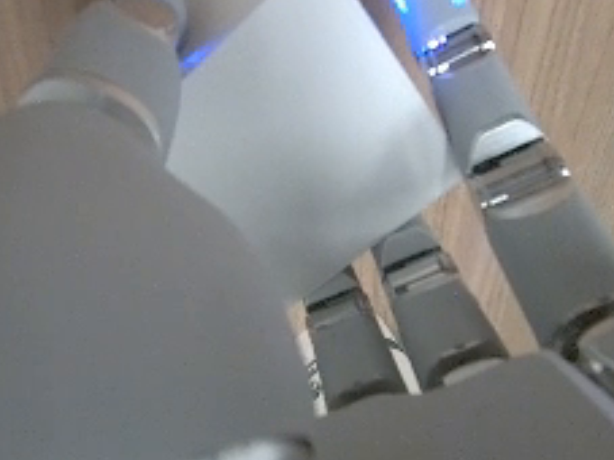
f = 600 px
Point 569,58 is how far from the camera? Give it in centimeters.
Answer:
25.9 centimeters
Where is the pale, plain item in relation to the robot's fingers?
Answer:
Between the thumb and fingers
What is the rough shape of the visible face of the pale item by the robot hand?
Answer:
Square
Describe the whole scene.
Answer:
A grey robotic hand with jointed fingers is seen up close, with a pale, plain, flat-sided item between its thumb and fingers. Behind it is a light brown wood-grain surface, and small blue lights or reflections show near the top. A bit of something white with dark marks can be seen past the lower fingers.
